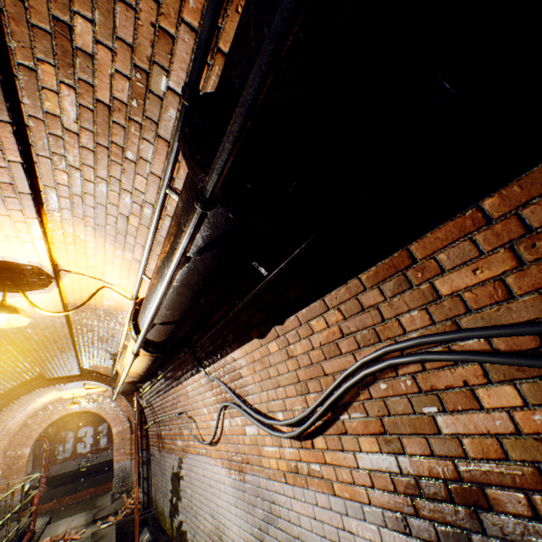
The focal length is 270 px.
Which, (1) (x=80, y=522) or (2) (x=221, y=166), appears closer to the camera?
(2) (x=221, y=166)

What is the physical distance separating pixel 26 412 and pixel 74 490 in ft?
50.6

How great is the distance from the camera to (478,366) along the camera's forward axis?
1116mm

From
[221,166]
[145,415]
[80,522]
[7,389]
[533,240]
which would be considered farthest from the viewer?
[80,522]

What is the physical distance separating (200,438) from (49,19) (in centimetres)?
480

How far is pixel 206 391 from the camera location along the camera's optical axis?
3803mm

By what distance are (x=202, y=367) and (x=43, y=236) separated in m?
2.23

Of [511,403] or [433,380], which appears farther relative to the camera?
[433,380]

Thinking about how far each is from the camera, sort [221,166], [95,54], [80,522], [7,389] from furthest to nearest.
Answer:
[80,522] → [7,389] → [95,54] → [221,166]

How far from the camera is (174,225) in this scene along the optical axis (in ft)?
4.14

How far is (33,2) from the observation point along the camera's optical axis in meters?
1.24

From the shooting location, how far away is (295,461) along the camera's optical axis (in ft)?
7.16

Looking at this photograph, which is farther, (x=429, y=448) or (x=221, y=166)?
(x=429, y=448)

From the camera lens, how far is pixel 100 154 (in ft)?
6.21

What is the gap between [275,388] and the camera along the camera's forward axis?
2.37 m

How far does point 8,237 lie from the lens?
7.98 feet

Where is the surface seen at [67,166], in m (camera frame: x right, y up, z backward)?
(-1.50, 0.77, -2.00)

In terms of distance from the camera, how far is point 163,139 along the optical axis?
1.70 meters

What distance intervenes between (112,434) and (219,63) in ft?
102

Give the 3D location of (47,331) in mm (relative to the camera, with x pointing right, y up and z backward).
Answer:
(-3803, -1028, -4602)

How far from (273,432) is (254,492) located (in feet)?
3.44

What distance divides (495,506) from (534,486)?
0.20 m

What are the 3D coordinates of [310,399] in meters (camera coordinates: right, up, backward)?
(0.29, -0.95, -2.00)
